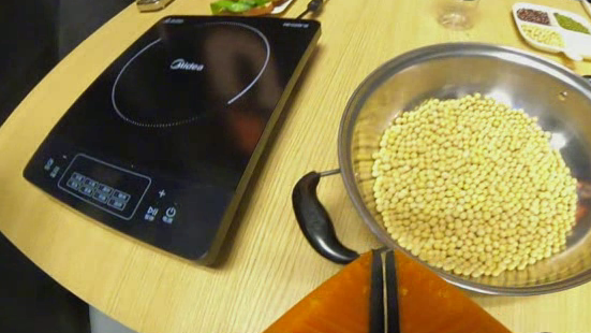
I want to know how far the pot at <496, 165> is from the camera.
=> 28.0 centimeters.
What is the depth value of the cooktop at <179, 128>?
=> 32.7 centimeters.
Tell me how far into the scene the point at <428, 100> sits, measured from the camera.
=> 33.3 centimeters.
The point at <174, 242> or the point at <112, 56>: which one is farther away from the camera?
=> The point at <112, 56>.
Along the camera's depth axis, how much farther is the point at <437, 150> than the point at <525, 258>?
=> 8.5 centimeters.
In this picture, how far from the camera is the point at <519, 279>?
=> 20.0 centimeters.
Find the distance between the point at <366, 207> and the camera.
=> 22.2 centimeters.
